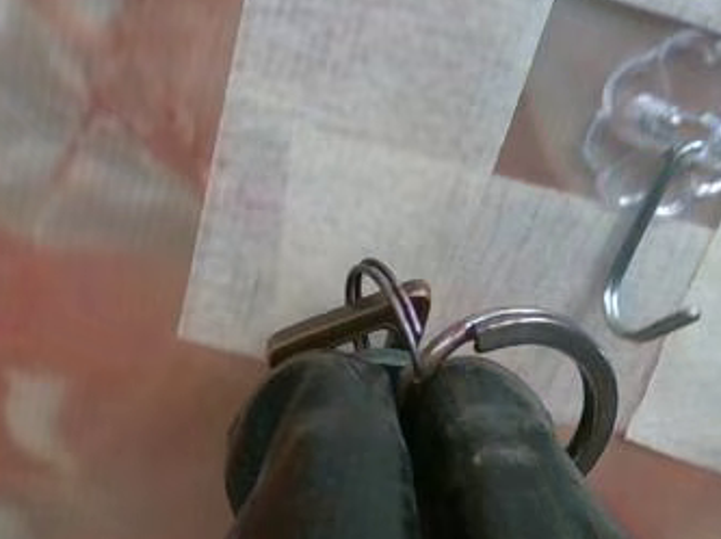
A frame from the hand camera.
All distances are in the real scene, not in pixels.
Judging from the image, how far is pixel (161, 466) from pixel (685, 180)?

about 8.8 centimetres

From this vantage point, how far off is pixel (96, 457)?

about 12.9 centimetres

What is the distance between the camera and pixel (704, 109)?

about 12.1 centimetres

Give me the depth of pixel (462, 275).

about 12.5 centimetres

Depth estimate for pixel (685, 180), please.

about 12.4 centimetres

